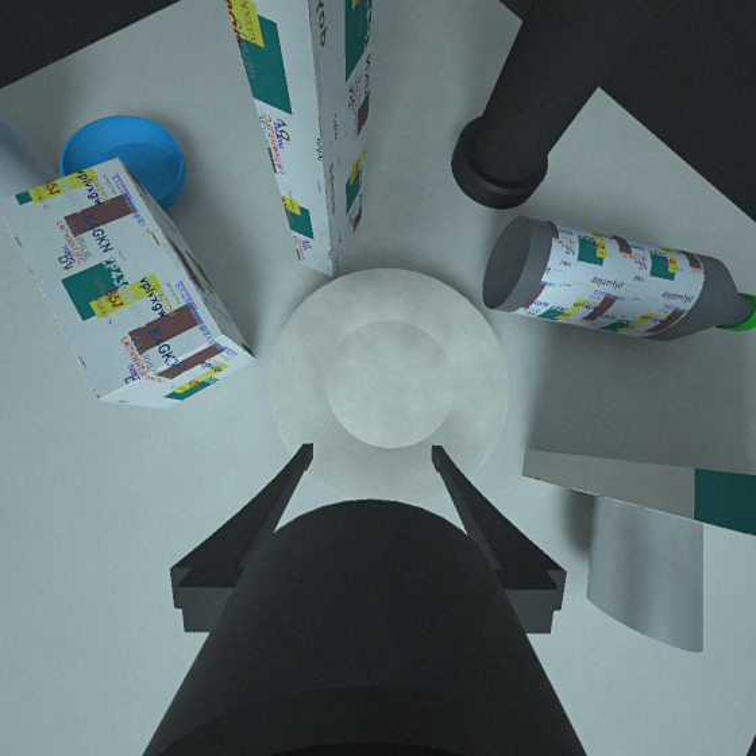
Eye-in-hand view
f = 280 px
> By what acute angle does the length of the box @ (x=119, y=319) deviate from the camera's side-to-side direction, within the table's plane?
57°
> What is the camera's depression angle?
78°
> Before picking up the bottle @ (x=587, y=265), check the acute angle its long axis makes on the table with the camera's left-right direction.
8°
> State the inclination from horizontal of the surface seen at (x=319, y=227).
90°
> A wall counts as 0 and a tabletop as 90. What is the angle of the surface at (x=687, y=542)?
88°
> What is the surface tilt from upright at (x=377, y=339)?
90°
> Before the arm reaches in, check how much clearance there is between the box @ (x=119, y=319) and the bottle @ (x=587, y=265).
191 mm
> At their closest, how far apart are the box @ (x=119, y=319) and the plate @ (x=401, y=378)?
16 mm
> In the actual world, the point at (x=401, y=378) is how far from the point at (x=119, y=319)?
182 mm
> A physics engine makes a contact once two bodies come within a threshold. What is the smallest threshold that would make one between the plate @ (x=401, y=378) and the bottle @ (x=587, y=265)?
9 mm
